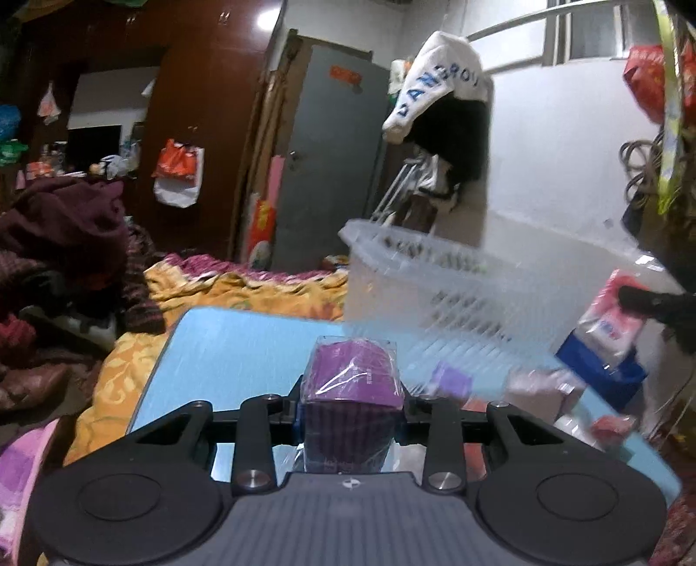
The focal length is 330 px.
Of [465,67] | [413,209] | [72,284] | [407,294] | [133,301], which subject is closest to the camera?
[407,294]

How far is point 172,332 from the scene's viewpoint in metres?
0.306

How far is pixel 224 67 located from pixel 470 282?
240.3cm

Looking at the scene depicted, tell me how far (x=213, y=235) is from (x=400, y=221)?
1.352 metres

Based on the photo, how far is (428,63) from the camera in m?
0.992

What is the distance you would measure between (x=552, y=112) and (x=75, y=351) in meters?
1.692

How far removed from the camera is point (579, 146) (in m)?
0.772

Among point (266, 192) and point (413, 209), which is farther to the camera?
point (266, 192)

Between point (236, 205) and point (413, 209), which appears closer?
point (413, 209)

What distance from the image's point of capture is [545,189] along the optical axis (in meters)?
0.939

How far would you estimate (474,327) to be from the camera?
29.6 cm

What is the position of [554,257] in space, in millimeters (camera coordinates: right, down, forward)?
(688, -170, 906)

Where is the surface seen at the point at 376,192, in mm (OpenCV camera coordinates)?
(260, -1031, 2728)

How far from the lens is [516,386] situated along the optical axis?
0.706ft

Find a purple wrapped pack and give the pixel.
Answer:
[355,370]

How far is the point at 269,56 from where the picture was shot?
6.266 ft

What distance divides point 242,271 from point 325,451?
3.912 ft

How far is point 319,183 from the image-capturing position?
101.12 inches
